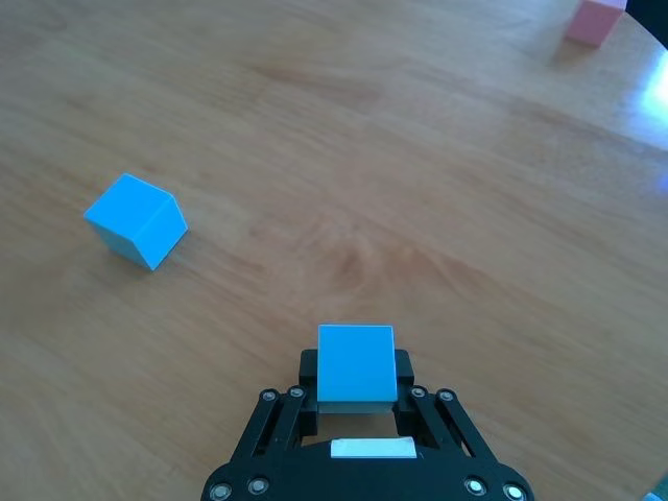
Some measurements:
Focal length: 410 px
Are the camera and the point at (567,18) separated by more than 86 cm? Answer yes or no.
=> no
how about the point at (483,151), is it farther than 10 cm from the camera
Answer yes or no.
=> yes
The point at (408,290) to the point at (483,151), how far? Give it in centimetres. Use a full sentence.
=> As the crow flies, the point at (408,290) to the point at (483,151) is 11.7 cm.
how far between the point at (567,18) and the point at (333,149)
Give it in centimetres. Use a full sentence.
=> The estimated distance from the point at (333,149) to the point at (567,18) is 25.8 cm.
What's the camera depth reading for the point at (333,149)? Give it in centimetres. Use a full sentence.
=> The distance from the camera to the point at (333,149) is 26.1 cm.
